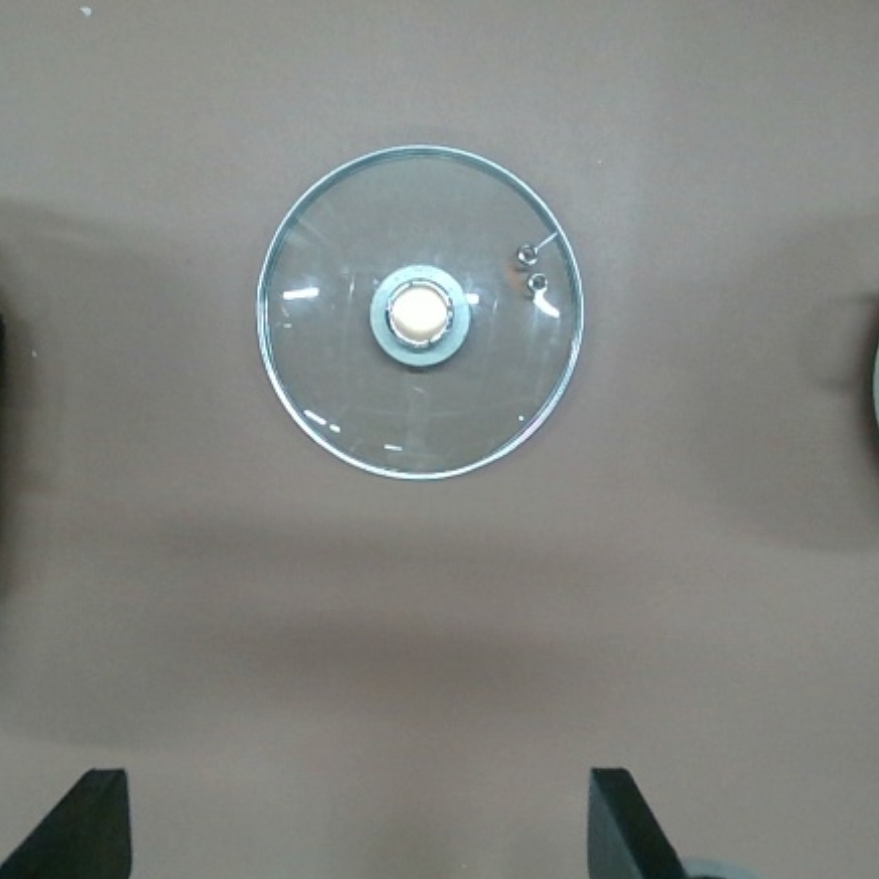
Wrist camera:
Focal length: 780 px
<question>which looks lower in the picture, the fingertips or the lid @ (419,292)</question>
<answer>The fingertips</answer>
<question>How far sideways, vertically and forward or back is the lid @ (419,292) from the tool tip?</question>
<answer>Right by 15 mm, then up by 162 mm, then forward by 369 mm</answer>
